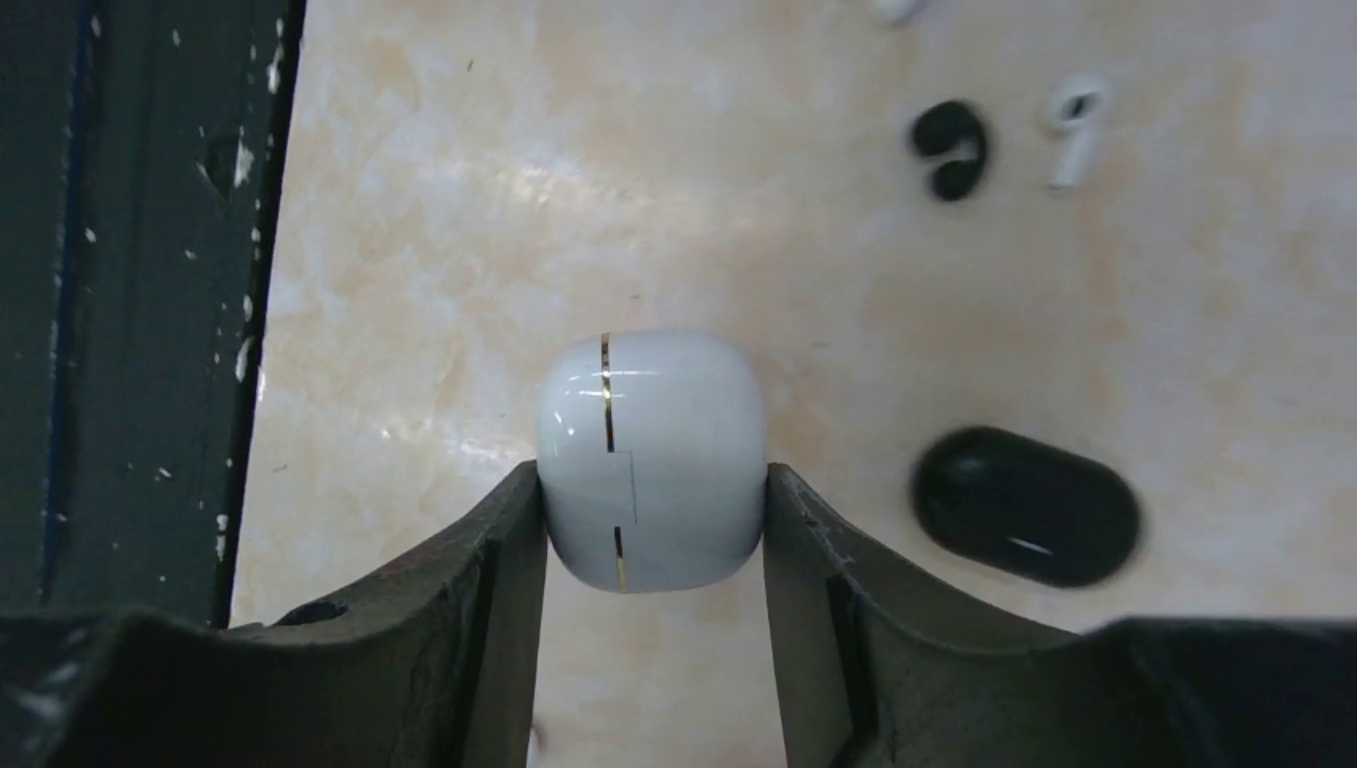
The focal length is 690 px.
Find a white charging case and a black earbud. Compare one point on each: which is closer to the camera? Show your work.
White charging case: pixel (652, 428), depth ≈ 12.6 cm
Black earbud: pixel (949, 132), depth ≈ 19.4 cm
Comparison: 12.6 < 19.4
Closer: white charging case
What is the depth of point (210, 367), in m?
0.230
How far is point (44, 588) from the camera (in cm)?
24.4
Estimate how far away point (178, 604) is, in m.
0.245
